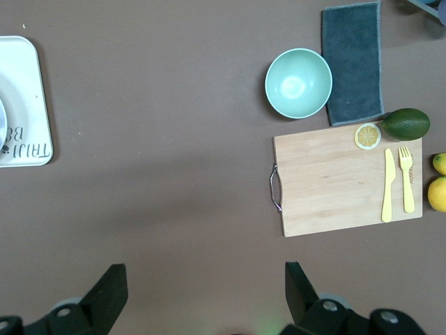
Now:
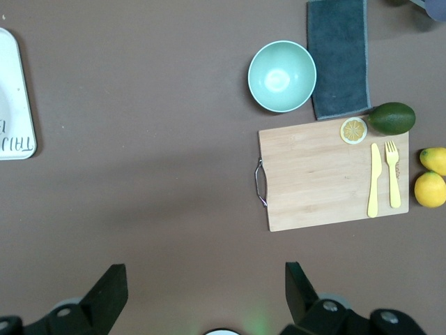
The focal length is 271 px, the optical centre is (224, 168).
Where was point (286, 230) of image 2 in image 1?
[300, 235]
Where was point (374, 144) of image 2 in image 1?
[388, 150]
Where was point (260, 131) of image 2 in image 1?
[276, 137]
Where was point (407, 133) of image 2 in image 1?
[420, 139]
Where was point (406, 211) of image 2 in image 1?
[420, 215]
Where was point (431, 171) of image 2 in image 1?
[444, 176]
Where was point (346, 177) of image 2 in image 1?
[360, 182]
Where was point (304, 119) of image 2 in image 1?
[319, 125]
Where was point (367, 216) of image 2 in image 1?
[381, 220]
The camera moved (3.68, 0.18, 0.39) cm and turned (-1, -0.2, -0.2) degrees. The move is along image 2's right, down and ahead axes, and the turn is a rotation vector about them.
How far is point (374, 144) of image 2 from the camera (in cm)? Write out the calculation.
In image 1: (388, 150)
Lens distortion: small
Corrected for the turn = (388, 150) rotated by (1, 0.2, 0.2) degrees = (390, 146)
Shift in x = 390 - 374 = 16 px
Pixels from centre = 390 - 224 = 166 px
Depth = (focal length * move right - pixels from centre * move ahead) / shift = (271 * 3.68 - 166 * 0.39) / 16 = (997.28 - 64.74) / 16 = 932.54 / 16 = 58.3 cm
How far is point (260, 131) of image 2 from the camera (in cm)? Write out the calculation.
In image 1: (276, 137)
Lens distortion: small
Corrected for the turn = (276, 137) rotated by (1, 0.2, 0.2) degrees = (277, 132)
Shift in x = 277 - 260 = 17 px
Pixels from centre = 277 - 224 = 53 px
Depth = (focal length * move right - pixels from centre * move ahead) / shift = (271 * 3.68 - 53 * 0.39) / 17 = (997.28 - 20.67) / 17 = 976.61 / 17 = 57.4 cm
